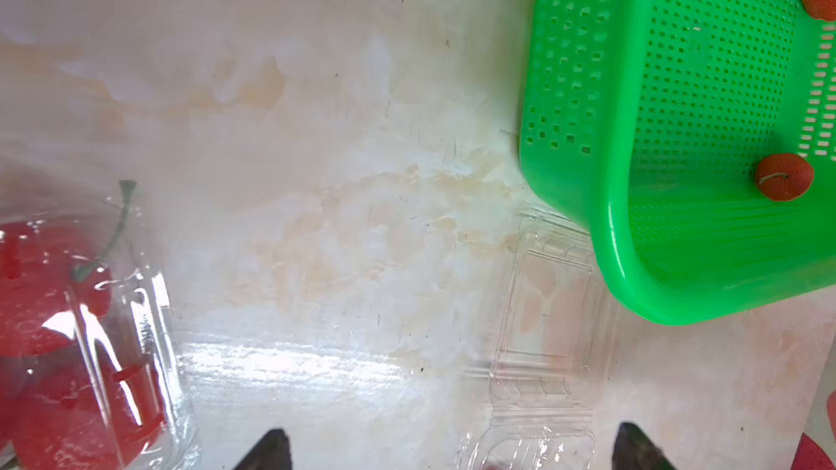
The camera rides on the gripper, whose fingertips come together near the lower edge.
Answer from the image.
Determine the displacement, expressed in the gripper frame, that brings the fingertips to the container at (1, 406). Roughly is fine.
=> left by 129 millimeters, down by 22 millimeters, forward by 28 millimeters
